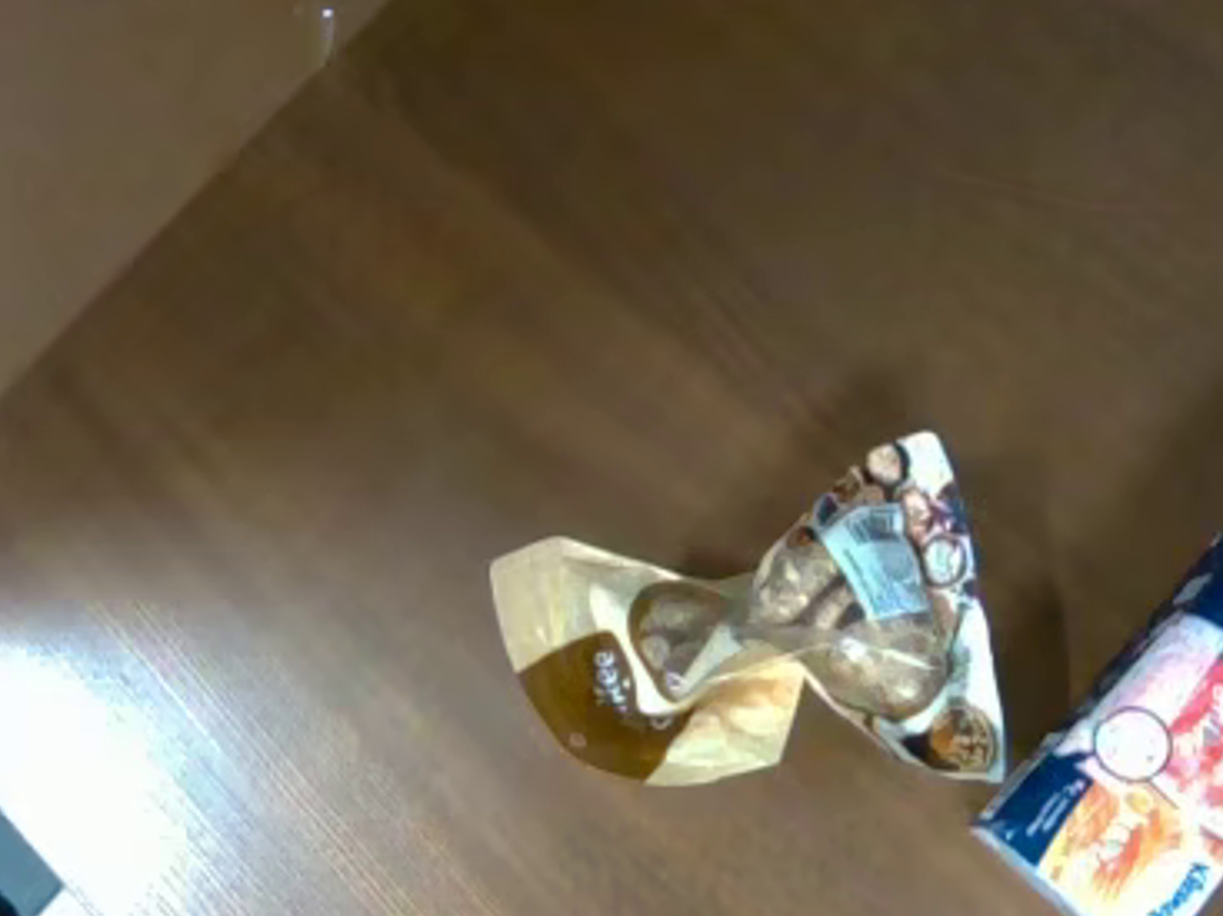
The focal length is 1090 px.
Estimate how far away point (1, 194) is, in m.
0.483
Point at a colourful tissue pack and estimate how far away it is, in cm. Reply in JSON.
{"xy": [1168, 774], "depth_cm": 39.3}
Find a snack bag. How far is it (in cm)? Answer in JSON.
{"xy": [671, 661], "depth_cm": 43.8}
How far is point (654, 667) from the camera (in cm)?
43.5
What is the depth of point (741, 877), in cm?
46.3
